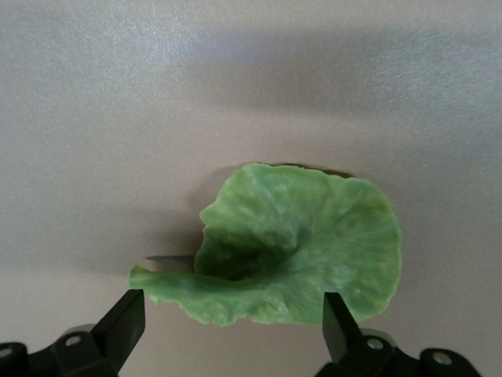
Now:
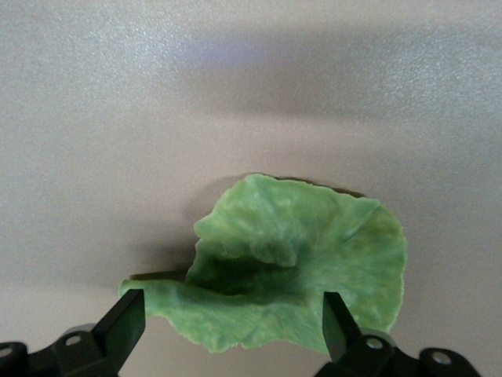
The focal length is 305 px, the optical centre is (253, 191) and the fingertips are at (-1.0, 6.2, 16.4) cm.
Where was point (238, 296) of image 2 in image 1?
[244, 280]
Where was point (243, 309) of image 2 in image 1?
[249, 289]
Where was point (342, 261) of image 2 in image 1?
[339, 240]
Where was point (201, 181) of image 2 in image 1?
[206, 169]
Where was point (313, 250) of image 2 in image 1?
[311, 230]
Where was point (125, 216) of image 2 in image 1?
[135, 203]
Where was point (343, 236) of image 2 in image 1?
[337, 216]
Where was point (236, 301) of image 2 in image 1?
[242, 284]
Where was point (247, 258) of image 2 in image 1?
[251, 242]
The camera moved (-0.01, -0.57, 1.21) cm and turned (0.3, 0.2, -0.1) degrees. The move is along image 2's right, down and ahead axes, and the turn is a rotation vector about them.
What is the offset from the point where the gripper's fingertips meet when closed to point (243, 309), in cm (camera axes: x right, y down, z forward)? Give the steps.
Same point in image 1: (249, 289)
Lens distortion: small
Without the rotation = (249, 289) rotated by (-0.3, -0.2, 0.1) degrees = (248, 291)
Parallax in y = 291 − 309 = -18 px
Pixels from centre = 291 − 191 = 100 px
Depth = (focal length × move down − pixels from centre × move ahead) ÷ parallax = (305 × (-0.57) − 100 × 1.21) ÷ (-18) = (-173.85 − 121) ÷ (-18) = -294.85 ÷ (-18) = 16.4 cm
Right of the camera = (x − centre x) × depth ÷ focal length = (243 − 253) × 16.4 ÷ 305 = -0.5 cm
Down from the camera = (y − centre y) × depth ÷ focal length = (309 − 191) × 16.4 ÷ 305 = 6.3 cm
Offset = (right, down, depth) − fingertips = (-0.5, 6.3, 16.4) − (-1.0, 6.2, 16.4) = (0.5, 0.1, 0.0) cm
If I closed now, would that point be between the fingertips? yes
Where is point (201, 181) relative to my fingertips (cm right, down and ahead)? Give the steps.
Same point in image 1: (206, 169)
Lens distortion: small
Without the rotation = (206, 169) rotated by (-0.3, -0.2, 0.1) degrees = (205, 171)
Parallax in y = 171 − 181 = -10 px
Pixels from centre = 171 − 191 = -20 px
Depth = (focal length × move down − pixels from centre × move ahead) ÷ parallax = (305 × (-0.57) − (-20) × 1.21) ÷ (-10) = (-173.85 − (-24.2)) ÷ (-10) = -149.65 ÷ (-10) = 15.0 cm
Right of the camera = (x − centre x) × depth ÷ focal length = (201 − 253) × 15.0 ÷ 305 = -2.6 cm
Down from the camera = (y − centre y) × depth ÷ focal length = (181 − 191) × 15.0 ÷ 305 = -0.5 cm
Offset = (right, down, depth) − fingertips = (-2.6, -0.5, 15.0) − (-1.0, 6.2, 16.4) = (-1.6, -6.7, -1.4) cm
If I closed now, would that point be between the fingertips? no
